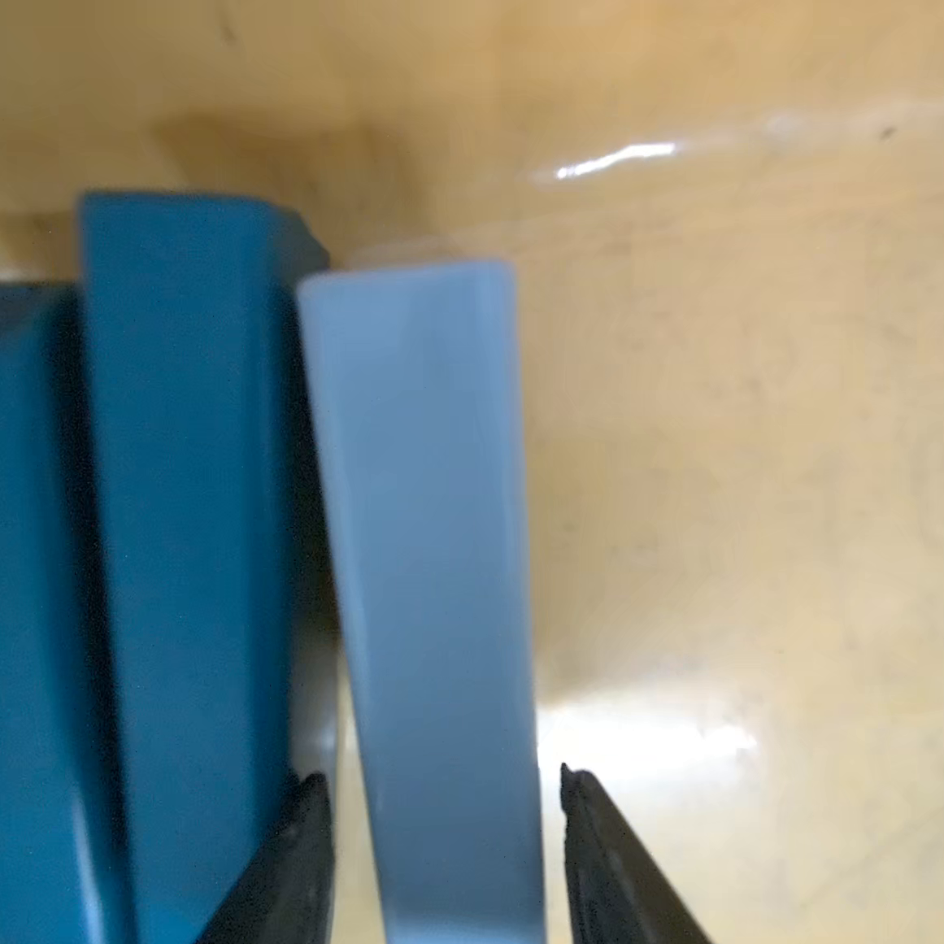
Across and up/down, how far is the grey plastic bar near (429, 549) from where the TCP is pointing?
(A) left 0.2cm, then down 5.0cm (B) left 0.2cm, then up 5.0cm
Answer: B
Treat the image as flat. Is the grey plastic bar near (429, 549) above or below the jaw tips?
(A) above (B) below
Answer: A
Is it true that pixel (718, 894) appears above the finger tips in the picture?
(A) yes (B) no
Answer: B
